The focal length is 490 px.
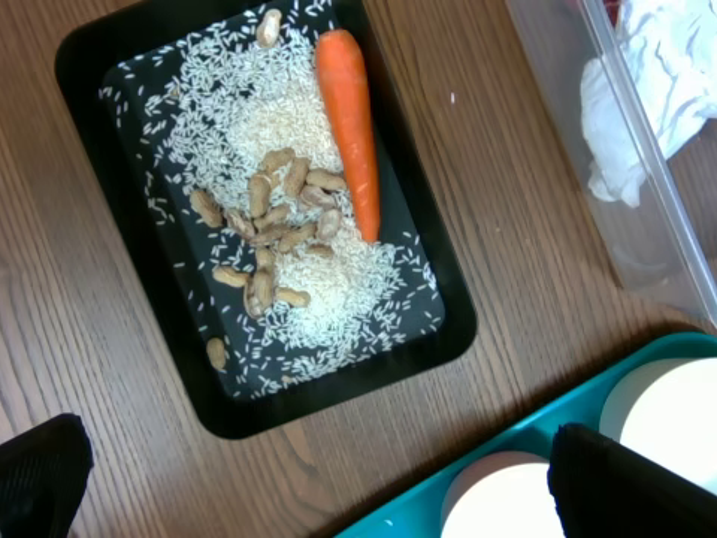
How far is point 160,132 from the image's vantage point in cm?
31.8

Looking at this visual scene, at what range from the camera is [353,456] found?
1.142ft

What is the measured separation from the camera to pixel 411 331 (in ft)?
1.12

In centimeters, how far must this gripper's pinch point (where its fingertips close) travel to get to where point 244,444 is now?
27.3

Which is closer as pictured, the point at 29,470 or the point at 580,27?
the point at 29,470

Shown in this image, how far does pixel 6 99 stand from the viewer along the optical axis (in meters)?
0.31

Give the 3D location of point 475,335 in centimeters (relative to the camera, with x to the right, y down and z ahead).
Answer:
(7.4, 4.2, 31.5)

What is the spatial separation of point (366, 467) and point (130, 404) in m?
0.17

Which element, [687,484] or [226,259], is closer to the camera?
[687,484]

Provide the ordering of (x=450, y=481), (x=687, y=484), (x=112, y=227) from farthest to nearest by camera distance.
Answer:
1. (x=450, y=481)
2. (x=112, y=227)
3. (x=687, y=484)

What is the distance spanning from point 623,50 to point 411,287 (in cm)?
19.0

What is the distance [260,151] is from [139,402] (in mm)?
196

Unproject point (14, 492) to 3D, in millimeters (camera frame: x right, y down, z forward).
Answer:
(-52, 34, 69)

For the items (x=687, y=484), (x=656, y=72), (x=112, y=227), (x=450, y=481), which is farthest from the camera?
(x=450, y=481)

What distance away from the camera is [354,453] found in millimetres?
348

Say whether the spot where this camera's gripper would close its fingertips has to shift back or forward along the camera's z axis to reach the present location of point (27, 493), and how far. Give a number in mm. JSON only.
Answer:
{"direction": "back", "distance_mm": 23}

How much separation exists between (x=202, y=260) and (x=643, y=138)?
26.4 centimetres

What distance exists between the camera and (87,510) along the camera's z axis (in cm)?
33.6

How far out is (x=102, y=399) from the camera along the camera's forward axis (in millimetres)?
331

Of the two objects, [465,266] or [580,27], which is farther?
[465,266]

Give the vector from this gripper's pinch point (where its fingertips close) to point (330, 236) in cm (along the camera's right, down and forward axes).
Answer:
(-1.1, -5.5, 23.2)

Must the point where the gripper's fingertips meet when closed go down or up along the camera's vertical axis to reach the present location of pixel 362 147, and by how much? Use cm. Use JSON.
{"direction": "up", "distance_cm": 11.1}

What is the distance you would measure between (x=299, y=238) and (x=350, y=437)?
146mm

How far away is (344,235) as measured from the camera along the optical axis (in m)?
0.33

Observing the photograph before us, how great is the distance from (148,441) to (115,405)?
35 millimetres

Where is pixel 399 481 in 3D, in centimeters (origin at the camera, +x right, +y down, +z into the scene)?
(2.9, 15.4, 35.2)

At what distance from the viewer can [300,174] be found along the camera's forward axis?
321 millimetres
